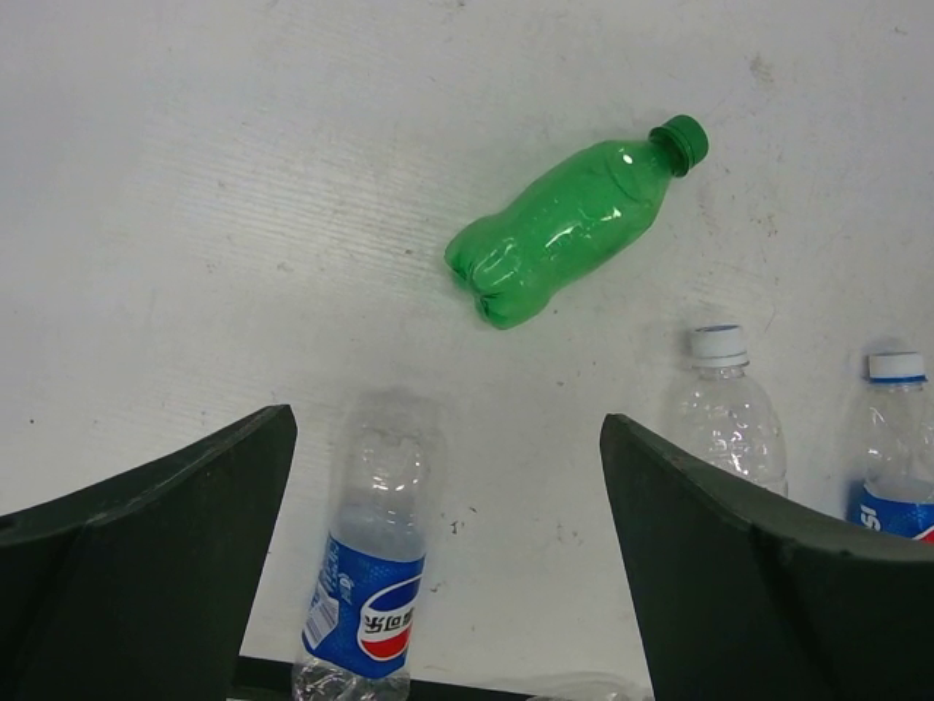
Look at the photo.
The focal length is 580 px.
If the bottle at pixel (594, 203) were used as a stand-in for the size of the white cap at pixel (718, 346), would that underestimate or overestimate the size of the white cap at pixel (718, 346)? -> overestimate
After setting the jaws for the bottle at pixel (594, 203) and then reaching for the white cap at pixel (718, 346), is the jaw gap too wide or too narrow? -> too wide
